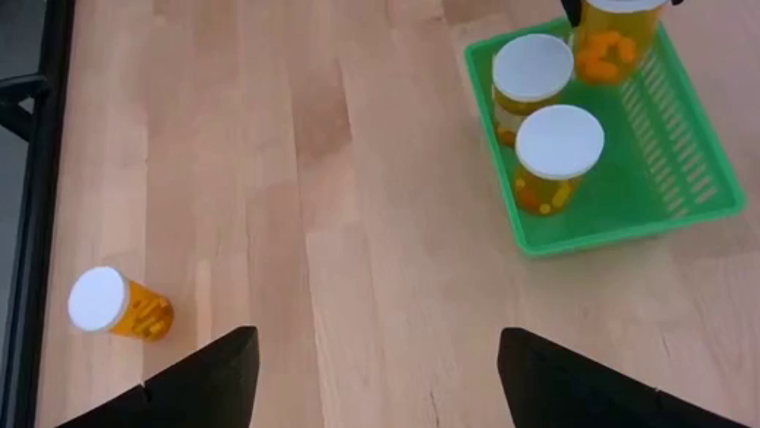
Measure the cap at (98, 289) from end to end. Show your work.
True span ~ 4.4 cm
Edges: (98, 267), (98, 330)
Span in pixels = 330 - 267 = 63 px
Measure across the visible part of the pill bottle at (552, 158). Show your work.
True span ~ 4.5 cm
Edges: (517, 135), (582, 179)
Span in pixels = sqrt((582 - 517)**2 + (179 - 135)**2) = 78 px
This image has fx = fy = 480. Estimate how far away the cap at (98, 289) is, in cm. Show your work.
Distance = focal length * true span / span in pixels = 480 * 4.4 / 63 = 33.5 cm
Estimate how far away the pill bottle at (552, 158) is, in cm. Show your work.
Distance = focal length * true span / span in pixels = 480 * 4.5 / 78 = 27.7 cm
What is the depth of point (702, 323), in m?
0.281
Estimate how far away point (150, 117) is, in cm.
45.1
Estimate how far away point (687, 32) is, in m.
0.340
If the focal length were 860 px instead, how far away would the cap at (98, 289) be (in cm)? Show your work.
Distance = focal length * true span / span in pixels = 860 * 4.4 / 63 = 60.1 cm
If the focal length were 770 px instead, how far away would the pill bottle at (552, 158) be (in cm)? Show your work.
Distance = focal length * true span / span in pixels = 770 * 4.5 / 78 = 44.4 cm
